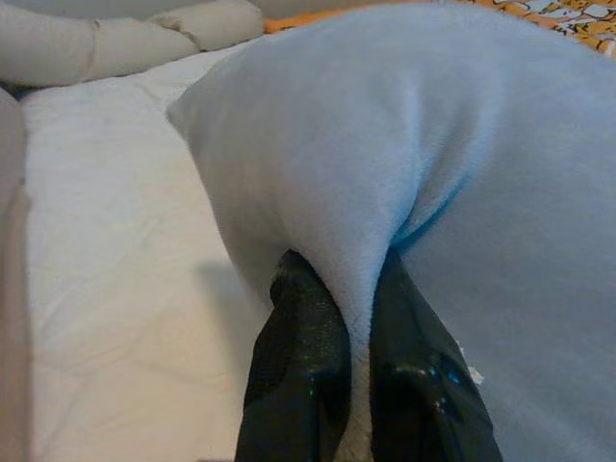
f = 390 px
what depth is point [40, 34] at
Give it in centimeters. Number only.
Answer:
87.0
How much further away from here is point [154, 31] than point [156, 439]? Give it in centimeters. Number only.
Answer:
72.1
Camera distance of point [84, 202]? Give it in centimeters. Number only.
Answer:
54.7
